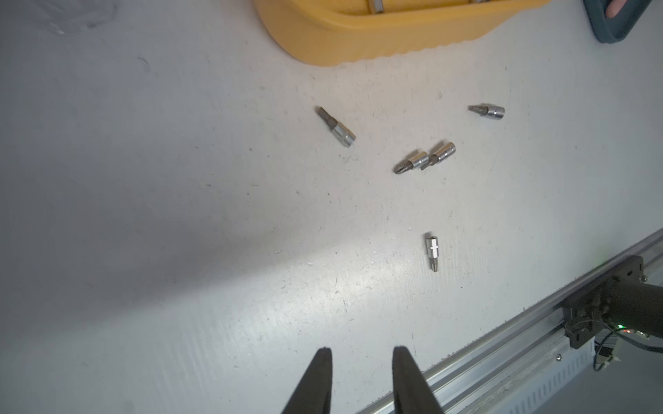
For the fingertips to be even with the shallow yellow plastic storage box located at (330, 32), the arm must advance 10.2 centimetres.
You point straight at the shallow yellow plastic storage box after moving 0.7 centimetres left and 11.6 centimetres up.
